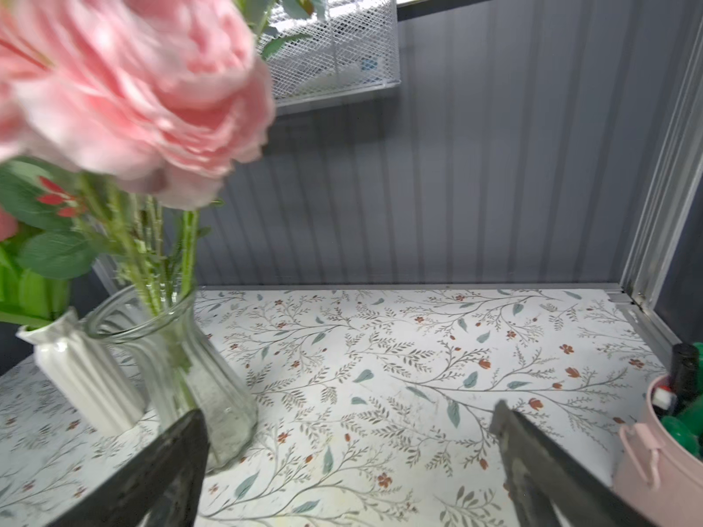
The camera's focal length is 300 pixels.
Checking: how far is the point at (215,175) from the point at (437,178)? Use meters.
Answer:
About 0.456 meters.
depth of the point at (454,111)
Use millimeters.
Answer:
About 452 millimeters.
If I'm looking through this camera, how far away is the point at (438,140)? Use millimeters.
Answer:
About 477 millimeters.
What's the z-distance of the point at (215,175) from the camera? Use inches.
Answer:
About 4.3 inches.
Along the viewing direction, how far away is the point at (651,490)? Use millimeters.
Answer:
About 237 millimeters.
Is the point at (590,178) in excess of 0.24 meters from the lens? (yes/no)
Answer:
Yes.
